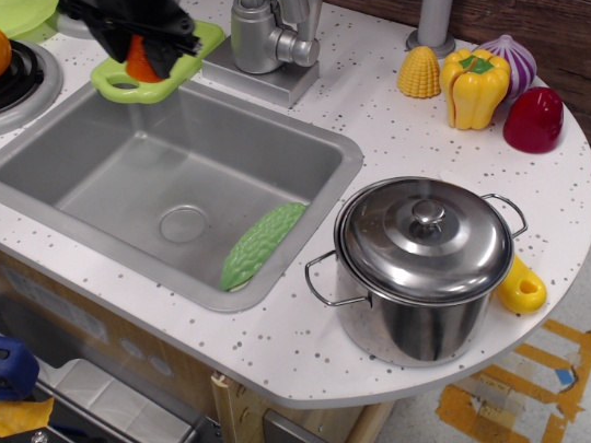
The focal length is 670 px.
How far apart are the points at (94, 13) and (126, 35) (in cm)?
4.1
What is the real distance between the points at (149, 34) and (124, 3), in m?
0.039
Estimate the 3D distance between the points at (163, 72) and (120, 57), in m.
0.043
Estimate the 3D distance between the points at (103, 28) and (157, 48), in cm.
4.7
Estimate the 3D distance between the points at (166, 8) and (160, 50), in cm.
2.8
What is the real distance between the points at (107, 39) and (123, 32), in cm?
1.8
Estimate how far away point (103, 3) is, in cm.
42.3
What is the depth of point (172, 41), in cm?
44.0
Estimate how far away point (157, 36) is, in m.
0.437
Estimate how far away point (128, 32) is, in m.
0.487
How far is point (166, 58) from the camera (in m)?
0.448
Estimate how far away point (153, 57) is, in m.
0.453
